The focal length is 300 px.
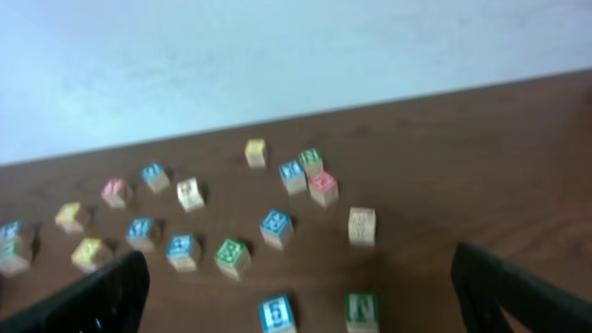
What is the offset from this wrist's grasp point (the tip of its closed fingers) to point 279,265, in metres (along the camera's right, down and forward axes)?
(-0.016, 0.089, 0.278)

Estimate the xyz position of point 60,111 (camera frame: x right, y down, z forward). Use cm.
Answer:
(-44.6, -10.3, 57.0)

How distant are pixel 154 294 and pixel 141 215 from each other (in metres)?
0.149

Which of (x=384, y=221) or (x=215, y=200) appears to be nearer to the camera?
(x=384, y=221)

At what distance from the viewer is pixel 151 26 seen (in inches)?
18.79

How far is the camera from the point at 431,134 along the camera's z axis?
502 millimetres

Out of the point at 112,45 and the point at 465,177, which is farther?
the point at 112,45

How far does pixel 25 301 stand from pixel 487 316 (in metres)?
0.532

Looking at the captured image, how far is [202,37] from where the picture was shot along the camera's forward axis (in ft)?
1.619

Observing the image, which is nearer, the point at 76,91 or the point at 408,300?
the point at 408,300

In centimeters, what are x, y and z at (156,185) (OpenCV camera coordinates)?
(-22.8, 3.4, 50.0)

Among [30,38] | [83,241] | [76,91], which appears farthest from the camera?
[76,91]

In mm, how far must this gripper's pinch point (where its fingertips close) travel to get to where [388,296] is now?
274

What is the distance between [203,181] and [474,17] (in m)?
0.530

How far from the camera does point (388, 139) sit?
51.1 cm

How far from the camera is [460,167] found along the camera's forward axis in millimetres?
439

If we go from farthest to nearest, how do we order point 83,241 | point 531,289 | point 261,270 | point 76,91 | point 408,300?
point 76,91, point 83,241, point 261,270, point 408,300, point 531,289

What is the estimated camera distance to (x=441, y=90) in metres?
0.584

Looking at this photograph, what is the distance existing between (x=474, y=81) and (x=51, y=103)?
2.637ft

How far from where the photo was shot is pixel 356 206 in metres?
0.419

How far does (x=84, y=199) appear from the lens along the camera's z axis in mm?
523

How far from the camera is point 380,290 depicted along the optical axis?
330mm

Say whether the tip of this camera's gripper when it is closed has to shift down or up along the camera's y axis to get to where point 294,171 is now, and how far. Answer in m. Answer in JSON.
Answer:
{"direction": "up", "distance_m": 0.025}

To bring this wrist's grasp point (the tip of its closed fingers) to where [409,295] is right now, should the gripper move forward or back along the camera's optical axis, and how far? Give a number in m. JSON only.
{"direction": "forward", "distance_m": 0.226}

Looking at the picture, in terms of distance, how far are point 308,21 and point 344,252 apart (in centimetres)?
36.4

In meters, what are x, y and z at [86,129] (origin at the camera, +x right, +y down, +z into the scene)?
(-0.416, -0.071, 0.600)

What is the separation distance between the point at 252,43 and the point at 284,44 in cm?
5.5
